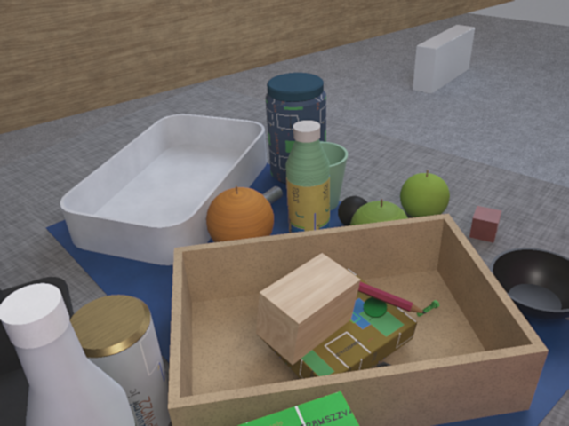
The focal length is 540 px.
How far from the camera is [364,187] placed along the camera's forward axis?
0.795 m

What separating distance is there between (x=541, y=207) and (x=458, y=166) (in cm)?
14.5

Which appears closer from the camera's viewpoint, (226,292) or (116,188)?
(226,292)

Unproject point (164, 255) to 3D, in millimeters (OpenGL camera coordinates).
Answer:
(-145, -51, -652)

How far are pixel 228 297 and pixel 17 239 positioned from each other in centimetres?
32.7

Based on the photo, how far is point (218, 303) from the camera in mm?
596

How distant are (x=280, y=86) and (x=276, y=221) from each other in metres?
0.186

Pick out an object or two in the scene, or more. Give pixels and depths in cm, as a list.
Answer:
- block (306, 307): 44.9 cm
- jar (289, 109): 73.1 cm
- bin (164, 186): 81.4 cm
- coin (374, 307): 52.2 cm

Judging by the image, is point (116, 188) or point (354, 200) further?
point (116, 188)

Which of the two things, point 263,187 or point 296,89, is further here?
point 263,187

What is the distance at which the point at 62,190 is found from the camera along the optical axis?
2.720ft

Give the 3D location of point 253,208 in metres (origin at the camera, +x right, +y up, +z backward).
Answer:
(-0.036, 0.006, -0.634)

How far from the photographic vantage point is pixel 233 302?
0.597 metres

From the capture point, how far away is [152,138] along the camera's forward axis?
0.871 m

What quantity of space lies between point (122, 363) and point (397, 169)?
1.823 ft

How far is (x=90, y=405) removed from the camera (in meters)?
0.303

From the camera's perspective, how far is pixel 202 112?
1057mm

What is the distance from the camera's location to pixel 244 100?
1096mm
